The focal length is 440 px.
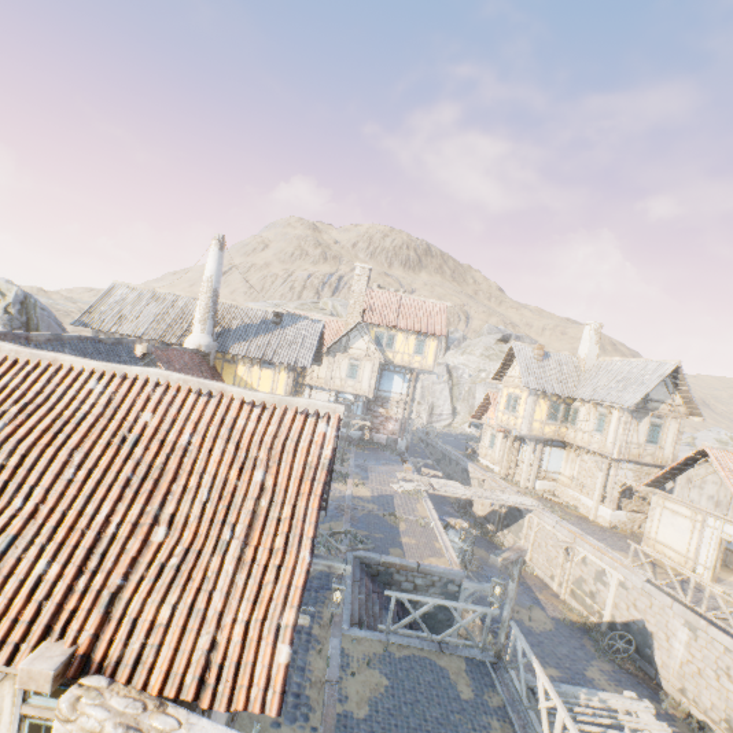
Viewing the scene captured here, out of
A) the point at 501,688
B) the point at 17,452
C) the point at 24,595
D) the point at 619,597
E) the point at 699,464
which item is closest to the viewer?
the point at 24,595

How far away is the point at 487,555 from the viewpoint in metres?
26.2

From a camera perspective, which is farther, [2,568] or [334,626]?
[334,626]

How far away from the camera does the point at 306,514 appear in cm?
625

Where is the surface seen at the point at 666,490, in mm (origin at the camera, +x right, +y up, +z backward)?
(14941, -6258, -22001)

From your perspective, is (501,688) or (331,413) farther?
(501,688)

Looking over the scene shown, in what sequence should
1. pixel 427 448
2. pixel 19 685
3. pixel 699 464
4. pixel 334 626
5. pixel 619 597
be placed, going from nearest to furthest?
pixel 19 685, pixel 334 626, pixel 619 597, pixel 699 464, pixel 427 448

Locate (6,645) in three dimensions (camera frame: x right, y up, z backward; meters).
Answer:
(-4.01, -3.12, -4.70)

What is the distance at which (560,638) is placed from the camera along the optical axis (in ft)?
61.0

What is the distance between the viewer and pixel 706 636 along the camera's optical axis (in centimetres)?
1547

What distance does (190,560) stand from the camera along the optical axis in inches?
219

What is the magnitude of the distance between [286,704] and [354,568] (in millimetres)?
6521

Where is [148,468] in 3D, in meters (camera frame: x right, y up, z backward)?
(-3.21, -1.52, -6.37)

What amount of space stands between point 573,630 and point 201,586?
20.2 m

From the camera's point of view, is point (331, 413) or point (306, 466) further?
point (331, 413)

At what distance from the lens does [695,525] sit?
20.3m

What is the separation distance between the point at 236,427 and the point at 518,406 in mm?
26291

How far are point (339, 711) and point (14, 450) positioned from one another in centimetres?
757

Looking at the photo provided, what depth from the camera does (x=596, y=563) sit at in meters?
20.9

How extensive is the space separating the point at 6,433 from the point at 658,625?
22120 millimetres

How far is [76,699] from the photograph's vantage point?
4265mm

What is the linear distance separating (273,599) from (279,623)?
302 millimetres

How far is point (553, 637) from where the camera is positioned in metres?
18.6
